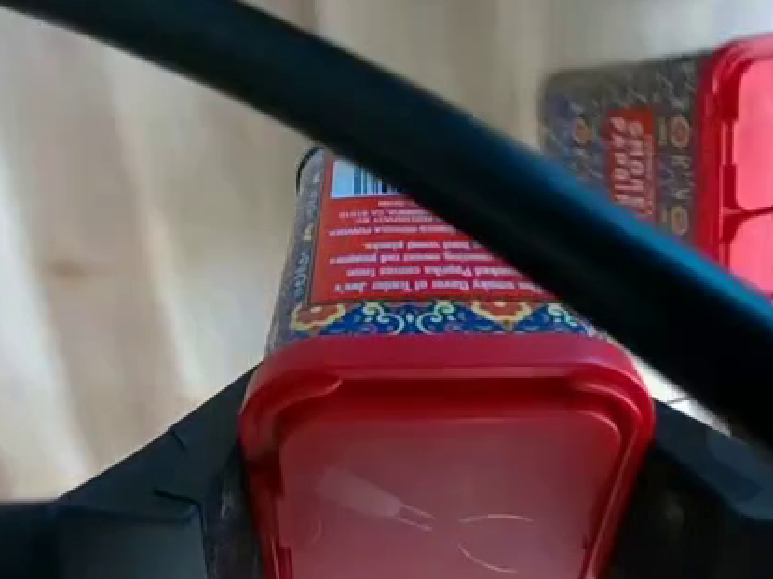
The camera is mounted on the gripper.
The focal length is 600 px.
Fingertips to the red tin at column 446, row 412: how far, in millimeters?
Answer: 43 mm
